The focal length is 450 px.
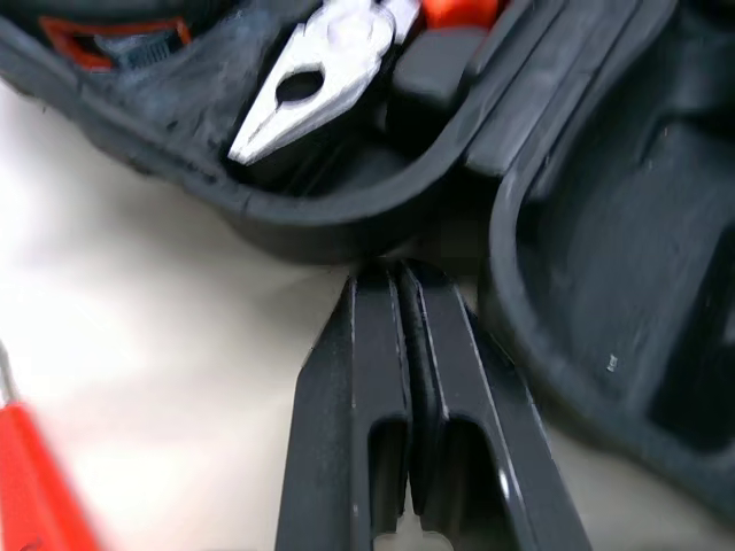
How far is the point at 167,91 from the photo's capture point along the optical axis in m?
0.09

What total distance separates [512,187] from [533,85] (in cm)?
2.5

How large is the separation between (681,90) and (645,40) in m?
0.02

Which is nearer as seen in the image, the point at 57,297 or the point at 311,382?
the point at 311,382

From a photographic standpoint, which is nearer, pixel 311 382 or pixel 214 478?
pixel 311 382

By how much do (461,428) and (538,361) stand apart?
0.052 ft

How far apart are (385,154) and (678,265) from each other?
63 millimetres

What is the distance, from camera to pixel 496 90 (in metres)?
0.09

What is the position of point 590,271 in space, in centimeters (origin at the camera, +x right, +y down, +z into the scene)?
(4.4, -0.1, 8.9)

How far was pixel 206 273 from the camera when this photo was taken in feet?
0.34

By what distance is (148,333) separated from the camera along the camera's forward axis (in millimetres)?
99

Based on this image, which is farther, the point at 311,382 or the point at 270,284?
the point at 270,284

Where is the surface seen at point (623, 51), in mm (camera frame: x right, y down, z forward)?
(50, -44, 88)

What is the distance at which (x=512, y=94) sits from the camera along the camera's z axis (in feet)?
0.28

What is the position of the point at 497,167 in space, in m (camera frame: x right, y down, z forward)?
(0.022, -0.018, 0.076)

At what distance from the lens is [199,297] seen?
0.10 meters

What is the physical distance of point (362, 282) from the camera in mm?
82

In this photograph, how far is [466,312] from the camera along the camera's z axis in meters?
0.07

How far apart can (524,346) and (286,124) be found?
5.8cm

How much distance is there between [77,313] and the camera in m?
0.10
